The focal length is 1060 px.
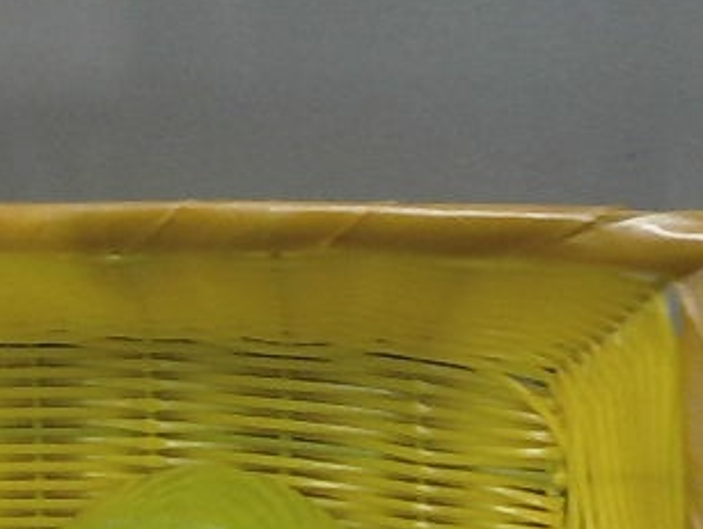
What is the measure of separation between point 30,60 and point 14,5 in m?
0.02

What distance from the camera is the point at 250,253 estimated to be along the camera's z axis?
0.24 m

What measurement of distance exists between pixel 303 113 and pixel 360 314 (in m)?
0.07

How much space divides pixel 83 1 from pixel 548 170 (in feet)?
0.47

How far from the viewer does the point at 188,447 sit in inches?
11.82

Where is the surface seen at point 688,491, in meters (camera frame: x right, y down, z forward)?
(0.074, 0.050, 0.229)

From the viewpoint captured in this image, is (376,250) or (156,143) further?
(156,143)

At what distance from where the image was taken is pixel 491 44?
300 millimetres

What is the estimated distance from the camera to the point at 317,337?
29.0 cm

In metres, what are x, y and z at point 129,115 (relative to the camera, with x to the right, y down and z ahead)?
(-0.064, -0.043, 0.312)

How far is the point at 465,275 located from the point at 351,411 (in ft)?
0.23

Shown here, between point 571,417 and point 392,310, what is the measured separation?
5.7 cm

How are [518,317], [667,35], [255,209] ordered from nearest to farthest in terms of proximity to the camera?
1. [255,209]
2. [518,317]
3. [667,35]

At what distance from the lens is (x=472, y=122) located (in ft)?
0.99

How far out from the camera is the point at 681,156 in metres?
0.29

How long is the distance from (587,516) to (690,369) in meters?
0.07

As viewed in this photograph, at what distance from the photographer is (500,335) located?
275mm

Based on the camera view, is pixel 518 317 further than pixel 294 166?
No

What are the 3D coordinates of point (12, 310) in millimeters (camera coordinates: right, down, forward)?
(-89, 12, 283)

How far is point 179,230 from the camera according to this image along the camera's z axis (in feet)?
0.78

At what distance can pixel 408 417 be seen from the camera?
11.59 inches

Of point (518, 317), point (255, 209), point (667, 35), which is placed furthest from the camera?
point (667, 35)
